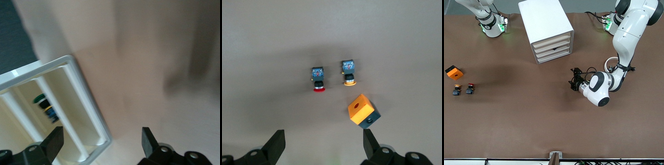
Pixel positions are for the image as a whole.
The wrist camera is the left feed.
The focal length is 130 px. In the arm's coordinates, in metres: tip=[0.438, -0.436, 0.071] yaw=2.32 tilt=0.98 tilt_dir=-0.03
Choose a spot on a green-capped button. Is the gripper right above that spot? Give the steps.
Green-capped button: pixel (42, 99)
Spot straight below the gripper: (142, 99)
Gap right in the picture: about -0.217 m
Gap up in the picture: about -0.093 m
Picture right, in the arm's axes = (cos(yaw), sin(yaw)) = (cos(2.32), sin(2.32)) = (-0.681, 0.732)
Picture up, in the arm's axes = (-sin(yaw), cos(yaw)) = (-0.732, -0.681)
Move = gap right * picture right + gap up * picture up = -0.217 * (-0.681, 0.732) + (-0.093) * (-0.732, -0.681) = (0.216, -0.096) m
Goal = tip + move = (0.438, -0.436) + (0.216, -0.096) = (0.654, -0.532) m
Distance to move = sqrt(0.216^2 + (-0.096)^2) = 0.236 m
Lined up (within 0.02 m)? 0.236 >= 0.02, so no
